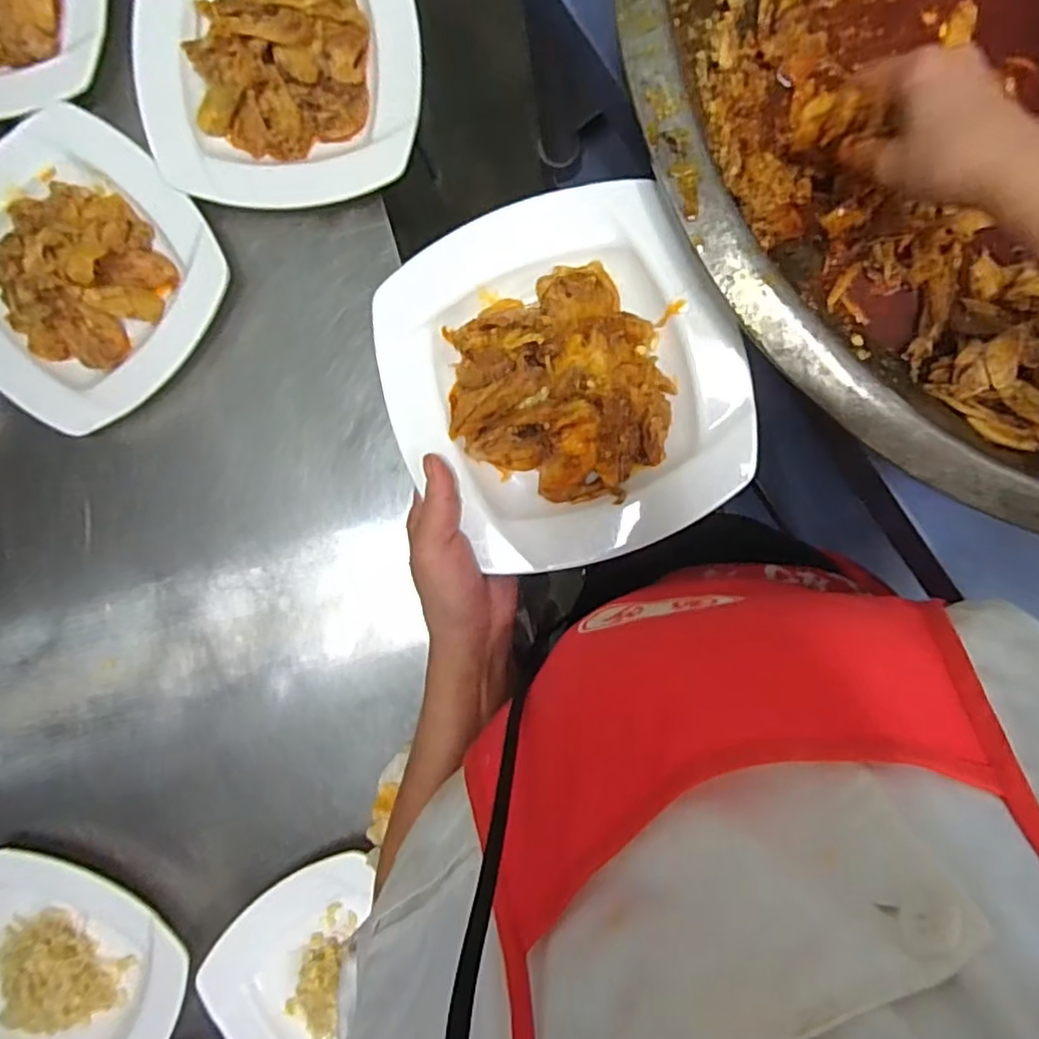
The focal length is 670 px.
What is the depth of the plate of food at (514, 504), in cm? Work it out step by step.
Edge pixels: (487, 214), (639, 550)
Real size ≈ 21.1 cm
Size in pixels = √((639 − 487)² + (550 − 214)²) = 369 px
Depth = focal length × real size / size in pixels = 670 × 21.1 / 369 = 38.3 cm
